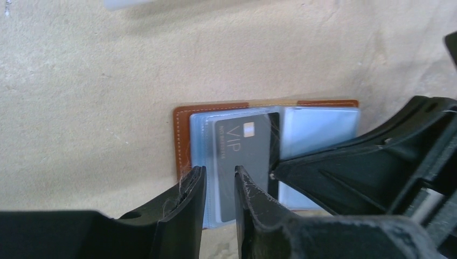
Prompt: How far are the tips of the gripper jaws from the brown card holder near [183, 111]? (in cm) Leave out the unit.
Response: 5.0

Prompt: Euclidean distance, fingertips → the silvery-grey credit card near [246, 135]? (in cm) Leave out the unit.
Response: 4.0

